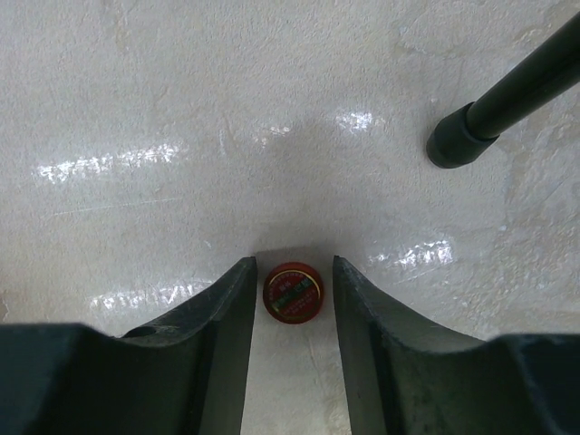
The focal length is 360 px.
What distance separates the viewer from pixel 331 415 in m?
0.17

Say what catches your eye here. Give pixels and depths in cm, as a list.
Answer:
- small red round tin (293, 293): 14.7 cm

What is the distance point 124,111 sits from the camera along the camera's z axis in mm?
141

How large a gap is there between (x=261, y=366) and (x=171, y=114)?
4.55 inches

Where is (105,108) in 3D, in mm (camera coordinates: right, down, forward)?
(-77, -46, 141)

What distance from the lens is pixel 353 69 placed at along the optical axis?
0.14m

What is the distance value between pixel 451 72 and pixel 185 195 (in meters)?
0.12

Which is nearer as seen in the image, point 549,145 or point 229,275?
point 229,275

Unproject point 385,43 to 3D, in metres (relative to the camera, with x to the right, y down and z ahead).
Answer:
(0.034, -0.069, 0.135)

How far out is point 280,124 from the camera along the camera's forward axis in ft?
0.47

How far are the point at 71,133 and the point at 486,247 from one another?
178 millimetres

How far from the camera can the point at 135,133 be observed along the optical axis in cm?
14.3

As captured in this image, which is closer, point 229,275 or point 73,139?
point 229,275

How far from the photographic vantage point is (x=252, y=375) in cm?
16.3

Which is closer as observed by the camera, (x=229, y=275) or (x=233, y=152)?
(x=229, y=275)

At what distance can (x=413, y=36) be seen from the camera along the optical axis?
0.442ft

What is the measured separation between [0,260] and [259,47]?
144 mm

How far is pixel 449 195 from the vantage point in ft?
0.48
